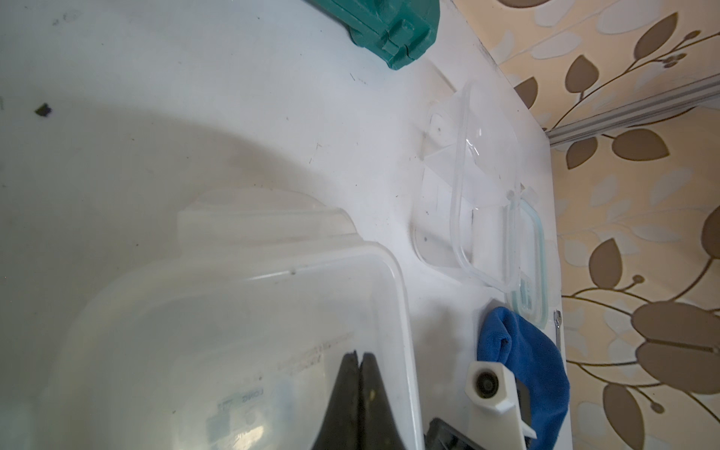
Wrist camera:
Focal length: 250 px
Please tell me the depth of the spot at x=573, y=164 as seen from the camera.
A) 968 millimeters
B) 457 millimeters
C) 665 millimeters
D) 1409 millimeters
C) 665 millimeters
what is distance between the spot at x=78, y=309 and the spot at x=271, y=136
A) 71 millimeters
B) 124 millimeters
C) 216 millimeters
B) 124 millimeters
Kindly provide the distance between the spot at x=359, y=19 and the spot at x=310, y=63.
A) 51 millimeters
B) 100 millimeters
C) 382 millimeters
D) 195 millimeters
A) 51 millimeters
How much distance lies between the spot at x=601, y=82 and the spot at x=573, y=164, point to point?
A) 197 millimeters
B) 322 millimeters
A) 197 millimeters
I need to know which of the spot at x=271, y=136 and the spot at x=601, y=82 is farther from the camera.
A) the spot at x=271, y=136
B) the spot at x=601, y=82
B) the spot at x=601, y=82
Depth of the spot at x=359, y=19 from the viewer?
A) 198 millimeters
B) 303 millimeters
A) 198 millimeters
